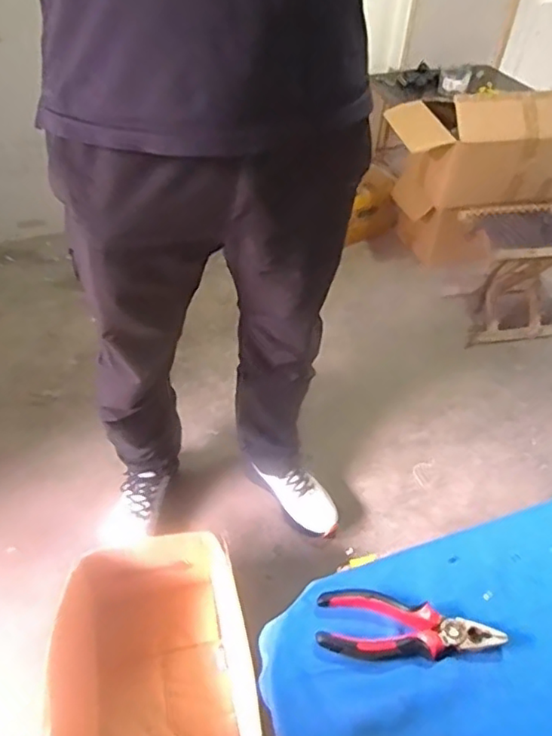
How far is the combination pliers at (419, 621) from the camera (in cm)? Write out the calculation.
Edges: (315, 637), (508, 637)
Physical size across the view ≈ 16.7 cm
Apparent size = 508 - 315 = 193 px
Focal length ≈ 600 px
Distance from the camera = focal length * physical size / apparent size = 600 * 16.7 / 193 = 51.9 cm
